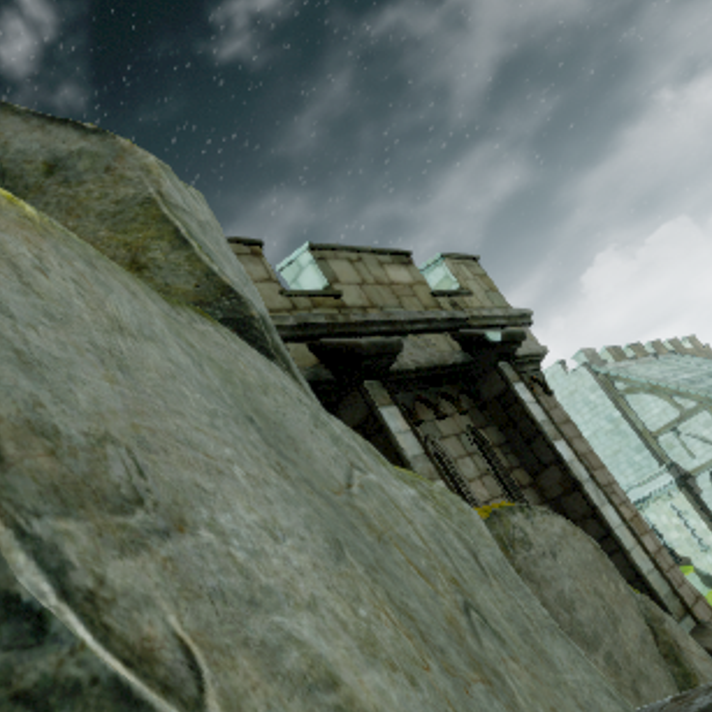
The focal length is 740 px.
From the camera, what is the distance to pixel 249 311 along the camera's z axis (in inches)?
133

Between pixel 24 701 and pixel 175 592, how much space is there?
12.4 inches

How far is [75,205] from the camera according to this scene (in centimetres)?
390

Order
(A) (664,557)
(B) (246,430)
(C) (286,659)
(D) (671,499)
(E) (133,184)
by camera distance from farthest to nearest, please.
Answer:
(D) (671,499) → (A) (664,557) → (E) (133,184) → (B) (246,430) → (C) (286,659)

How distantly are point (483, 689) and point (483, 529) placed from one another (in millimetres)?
1674

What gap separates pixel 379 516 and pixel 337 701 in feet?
4.47

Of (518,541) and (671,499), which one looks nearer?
(518,541)

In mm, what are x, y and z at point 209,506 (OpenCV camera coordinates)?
(-318, 322, 1565)

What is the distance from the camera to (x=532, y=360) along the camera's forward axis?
1219 cm

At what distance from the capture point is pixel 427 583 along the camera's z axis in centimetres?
263

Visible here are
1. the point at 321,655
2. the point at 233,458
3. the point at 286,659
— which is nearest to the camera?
the point at 286,659

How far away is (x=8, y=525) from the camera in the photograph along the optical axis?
40.2 inches

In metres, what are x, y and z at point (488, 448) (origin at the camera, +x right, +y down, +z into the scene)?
(1.64, 1.19, 9.96)

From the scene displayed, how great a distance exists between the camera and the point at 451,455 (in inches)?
365

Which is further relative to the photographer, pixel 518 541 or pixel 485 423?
pixel 485 423

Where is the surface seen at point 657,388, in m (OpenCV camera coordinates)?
(14.56, 1.57, 39.16)

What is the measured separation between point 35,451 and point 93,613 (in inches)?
12.0

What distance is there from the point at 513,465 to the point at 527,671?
7465mm

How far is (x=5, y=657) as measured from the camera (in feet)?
3.09

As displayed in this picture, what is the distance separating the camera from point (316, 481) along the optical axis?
8.20 ft

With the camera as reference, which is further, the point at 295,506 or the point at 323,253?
the point at 323,253

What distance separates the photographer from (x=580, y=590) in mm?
5988

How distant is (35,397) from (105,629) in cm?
46
